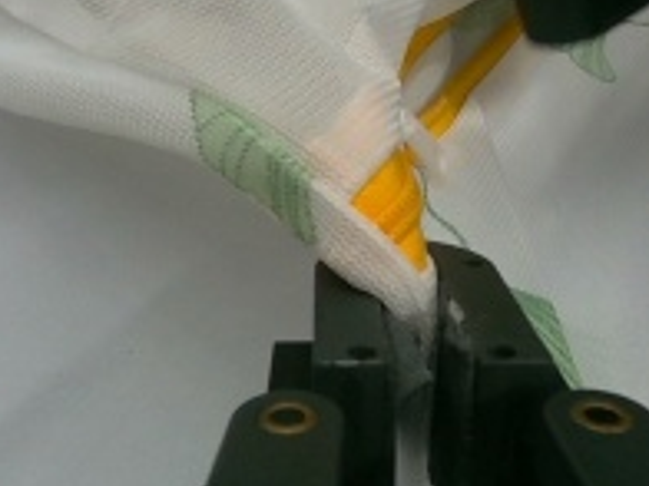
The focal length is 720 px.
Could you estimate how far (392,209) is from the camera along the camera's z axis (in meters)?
0.10

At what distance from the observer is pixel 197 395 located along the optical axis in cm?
13.5

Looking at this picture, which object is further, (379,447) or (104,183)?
(104,183)

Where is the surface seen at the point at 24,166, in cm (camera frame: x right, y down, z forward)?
(-6.3, -1.6, 15.3)

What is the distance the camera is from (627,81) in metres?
0.22

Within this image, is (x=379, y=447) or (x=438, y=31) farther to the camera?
(x=438, y=31)

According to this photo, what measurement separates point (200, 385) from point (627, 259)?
0.11 meters

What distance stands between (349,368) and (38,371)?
3.02 inches

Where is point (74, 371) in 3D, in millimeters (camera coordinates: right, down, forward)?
(-46, 24, 132)

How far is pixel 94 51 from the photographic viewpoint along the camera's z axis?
0.410ft

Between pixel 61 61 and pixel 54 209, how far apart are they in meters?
0.04

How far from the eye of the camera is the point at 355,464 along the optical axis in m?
0.08

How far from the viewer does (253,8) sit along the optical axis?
0.364 feet

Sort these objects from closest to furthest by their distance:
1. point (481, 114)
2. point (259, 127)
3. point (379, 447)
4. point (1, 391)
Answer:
point (379, 447)
point (259, 127)
point (1, 391)
point (481, 114)

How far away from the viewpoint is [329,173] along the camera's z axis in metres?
0.10

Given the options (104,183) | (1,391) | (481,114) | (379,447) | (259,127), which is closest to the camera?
(379,447)

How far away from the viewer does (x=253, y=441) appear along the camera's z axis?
0.07 metres

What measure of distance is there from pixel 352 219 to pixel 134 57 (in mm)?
53

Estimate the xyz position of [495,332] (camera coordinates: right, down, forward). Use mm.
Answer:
(20, 10, 82)

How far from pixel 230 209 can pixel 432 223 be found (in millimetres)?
47

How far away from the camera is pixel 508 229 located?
0.572 feet

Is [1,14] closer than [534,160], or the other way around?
[1,14]

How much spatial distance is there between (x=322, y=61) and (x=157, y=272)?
63 mm
